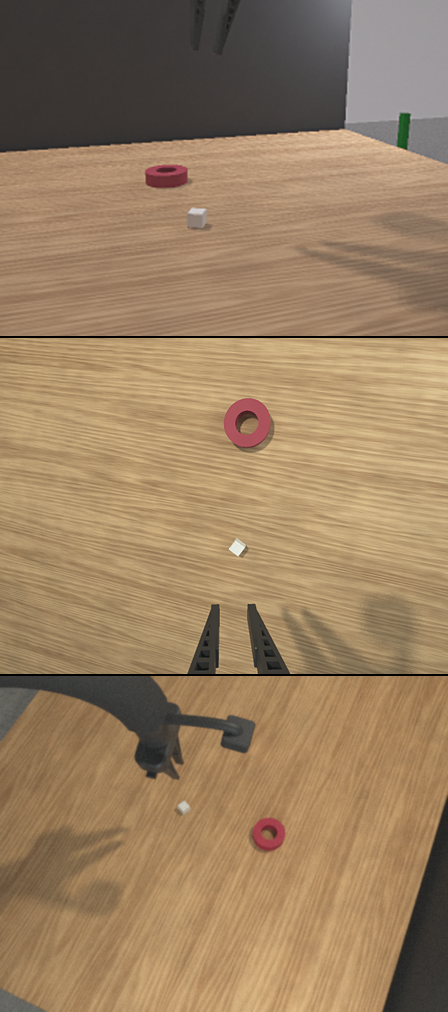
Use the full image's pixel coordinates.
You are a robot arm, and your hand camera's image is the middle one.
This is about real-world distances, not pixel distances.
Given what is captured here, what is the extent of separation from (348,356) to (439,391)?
0.12 m

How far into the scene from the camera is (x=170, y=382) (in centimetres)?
34.8

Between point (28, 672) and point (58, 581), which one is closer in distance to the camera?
point (58, 581)

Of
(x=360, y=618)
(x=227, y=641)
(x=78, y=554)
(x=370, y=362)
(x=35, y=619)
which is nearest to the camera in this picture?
(x=370, y=362)

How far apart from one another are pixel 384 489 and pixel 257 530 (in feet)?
0.59

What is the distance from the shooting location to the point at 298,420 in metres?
0.32

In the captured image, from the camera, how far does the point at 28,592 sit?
1.498ft

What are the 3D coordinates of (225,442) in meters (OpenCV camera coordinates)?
(0.003, -0.095, 0.345)

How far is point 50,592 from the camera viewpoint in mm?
446

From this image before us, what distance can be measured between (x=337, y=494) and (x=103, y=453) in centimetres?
37.1

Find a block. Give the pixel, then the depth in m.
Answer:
[237, 547], 0.346 m

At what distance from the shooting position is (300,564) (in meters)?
0.35

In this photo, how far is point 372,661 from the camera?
350mm

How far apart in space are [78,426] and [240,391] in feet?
0.89

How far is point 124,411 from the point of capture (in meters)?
0.37

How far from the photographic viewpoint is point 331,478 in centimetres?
32.5

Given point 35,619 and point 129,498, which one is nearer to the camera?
point 129,498

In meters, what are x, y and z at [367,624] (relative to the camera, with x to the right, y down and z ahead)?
(0.213, 0.176, 0.344)
